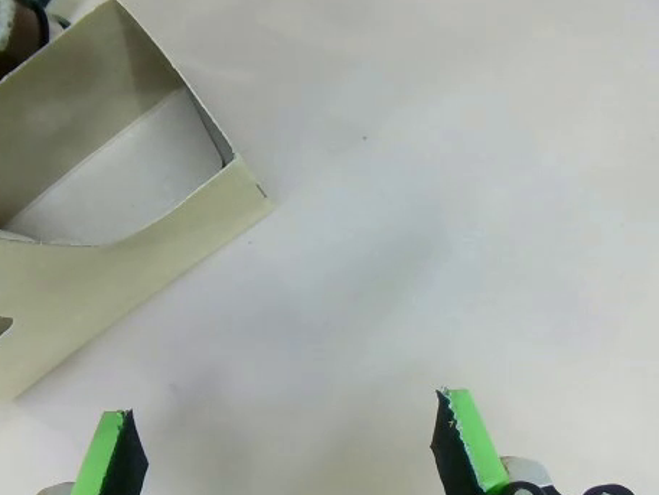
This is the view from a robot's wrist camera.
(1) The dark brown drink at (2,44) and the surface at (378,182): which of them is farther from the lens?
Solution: the surface at (378,182)
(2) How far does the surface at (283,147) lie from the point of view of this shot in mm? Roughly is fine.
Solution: 254 mm
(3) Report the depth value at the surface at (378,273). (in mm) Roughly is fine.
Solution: 245 mm
